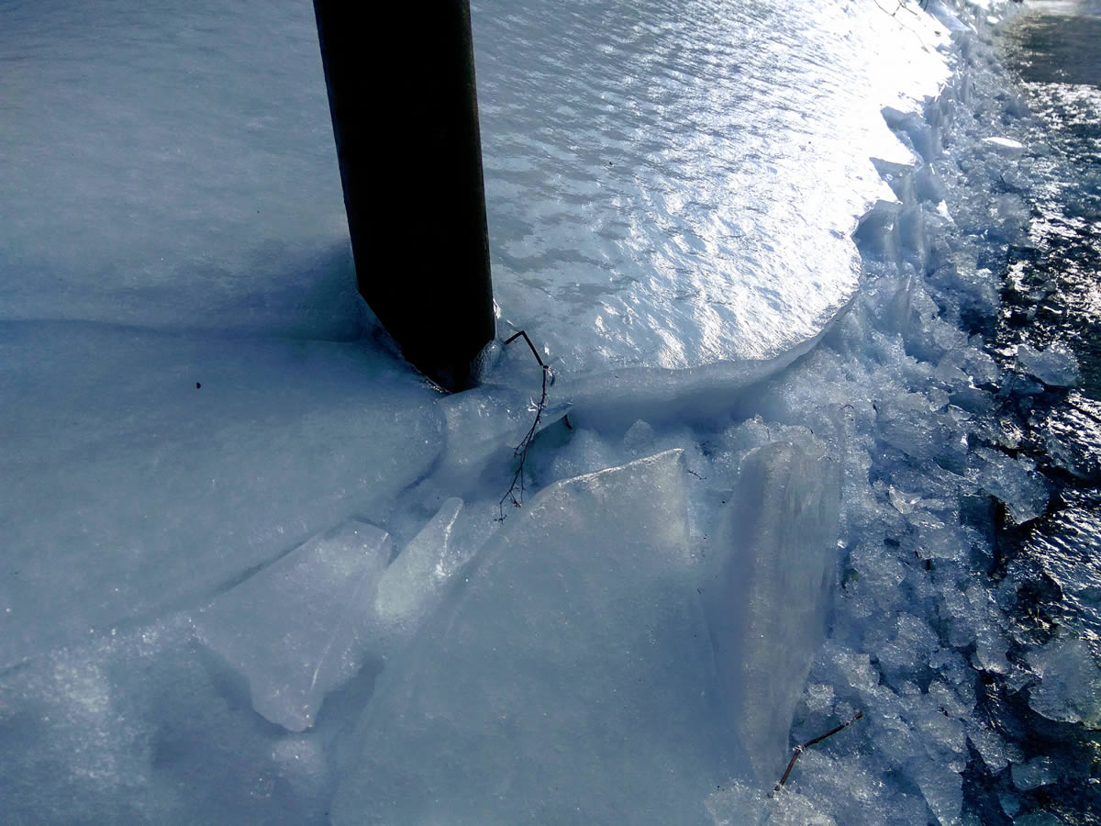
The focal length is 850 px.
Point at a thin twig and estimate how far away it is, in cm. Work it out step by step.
Pixel: (529, 434)
Edge pixels: (503, 519), (525, 332)
Apparent size = √((525 − 503)² + (519 − 332)²) = 188 px
Physical size ≈ 28.3 cm
Distance from the camera = focal length × physical size ÷ apparent size = 850 × 28.3 ÷ 188 = 128.0 cm
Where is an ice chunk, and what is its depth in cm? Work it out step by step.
Pixel: (772, 590)
Edge pixels: (760, 775), (793, 441)
Apparent size = √((793 − 760)² + (775 − 441)²) = 336 px
Physical size ≈ 47.6 cm
Distance from the camera = focal length × physical size ÷ apparent size = 850 × 47.6 ÷ 336 = 120.4 cm
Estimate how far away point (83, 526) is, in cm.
104.5
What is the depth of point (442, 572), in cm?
113.2
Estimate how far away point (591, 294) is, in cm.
156.0
